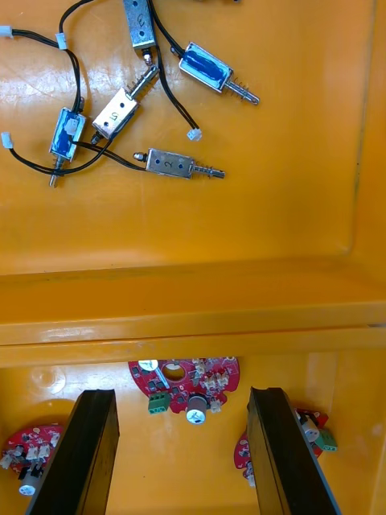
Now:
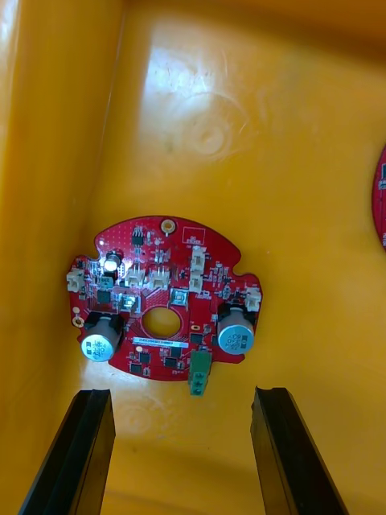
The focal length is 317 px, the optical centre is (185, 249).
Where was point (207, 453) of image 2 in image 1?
[117, 508]
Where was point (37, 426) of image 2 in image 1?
out of view
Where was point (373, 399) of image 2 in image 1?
[188, 462]
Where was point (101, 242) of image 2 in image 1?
[10, 442]
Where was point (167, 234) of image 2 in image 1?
[38, 432]
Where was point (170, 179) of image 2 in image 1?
[34, 398]
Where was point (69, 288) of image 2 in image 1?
[3, 467]
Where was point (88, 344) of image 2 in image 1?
[22, 490]
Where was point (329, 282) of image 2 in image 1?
[135, 420]
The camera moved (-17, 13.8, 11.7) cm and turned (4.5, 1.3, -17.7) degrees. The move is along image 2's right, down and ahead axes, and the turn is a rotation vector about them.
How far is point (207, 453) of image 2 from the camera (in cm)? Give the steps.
Same point in image 1: (117, 508)
Lens distortion: too large to triangulate
Estimated depth ≈ 18.0 cm
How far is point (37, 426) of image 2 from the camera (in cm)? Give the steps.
Same point in image 1: out of view, so can't triangulate
Estimated depth ≈ 16.7 cm
